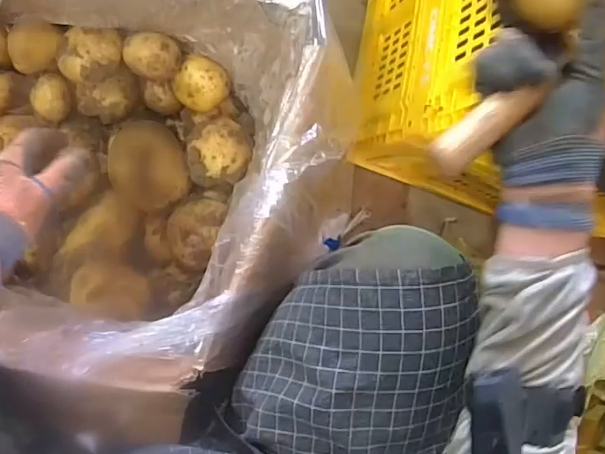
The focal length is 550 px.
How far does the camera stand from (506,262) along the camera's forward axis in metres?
0.329

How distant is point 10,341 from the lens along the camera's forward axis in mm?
401

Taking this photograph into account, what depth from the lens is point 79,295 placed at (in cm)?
52.7

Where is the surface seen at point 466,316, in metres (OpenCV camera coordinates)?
(0.119, 0.060, 0.370)

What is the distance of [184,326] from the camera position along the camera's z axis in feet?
1.388

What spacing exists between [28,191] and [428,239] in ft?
0.944

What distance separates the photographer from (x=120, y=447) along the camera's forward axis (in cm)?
45.6

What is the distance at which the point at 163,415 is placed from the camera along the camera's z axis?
1.553ft

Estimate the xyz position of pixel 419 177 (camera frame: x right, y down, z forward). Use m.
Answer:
(0.185, -0.075, 0.835)

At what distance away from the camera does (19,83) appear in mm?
578

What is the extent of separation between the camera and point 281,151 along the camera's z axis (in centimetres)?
43.8

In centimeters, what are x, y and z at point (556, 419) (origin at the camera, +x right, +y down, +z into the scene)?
(17.9, 12.1, 32.1)

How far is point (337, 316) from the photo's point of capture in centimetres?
37.6
